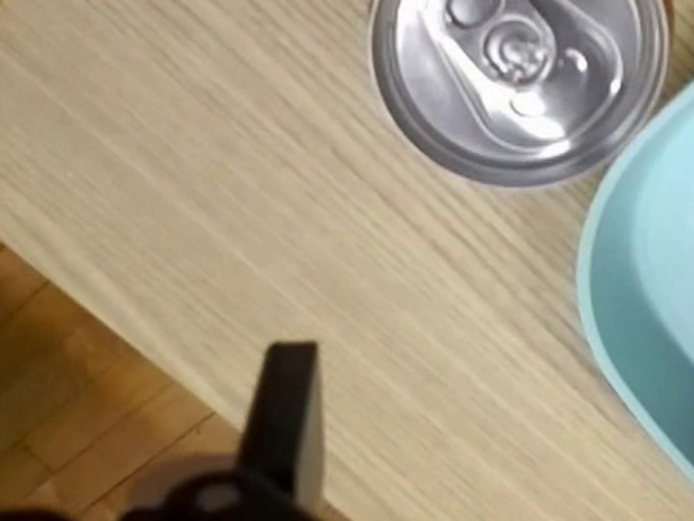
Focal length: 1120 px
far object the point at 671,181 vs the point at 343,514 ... The point at 343,514
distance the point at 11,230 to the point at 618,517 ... 21.2 centimetres
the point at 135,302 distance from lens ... 35.7 centimetres
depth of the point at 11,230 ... 35.7 centimetres
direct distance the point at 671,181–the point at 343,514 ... 15.9 centimetres
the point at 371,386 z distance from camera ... 35.3 centimetres
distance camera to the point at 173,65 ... 32.2 centimetres
